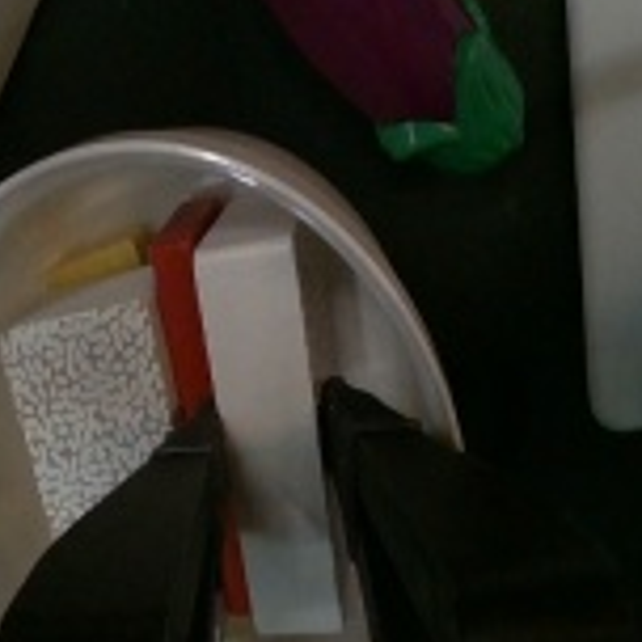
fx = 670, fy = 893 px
> Of the two, the spot at 323,111 and the spot at 568,610, which one is farther back?
The spot at 323,111
> Is the spot at 107,95 less than 30cm from the camera? (yes/no)
Yes
> Depth of the spot at 521,606 from the viewer?
About 7.4cm
> Find the distance between the spot at 631,340 and the camera.
About 15.6cm
> Let me know whether the spot at 601,65 is farther from the camera than 8.3cm. (yes/no)
Yes
> How far is the spot at 48,44 from where the picture was taken?
About 14.5cm
> How far is the spot at 48,44 located from the spot at 521,606?
About 13.1cm
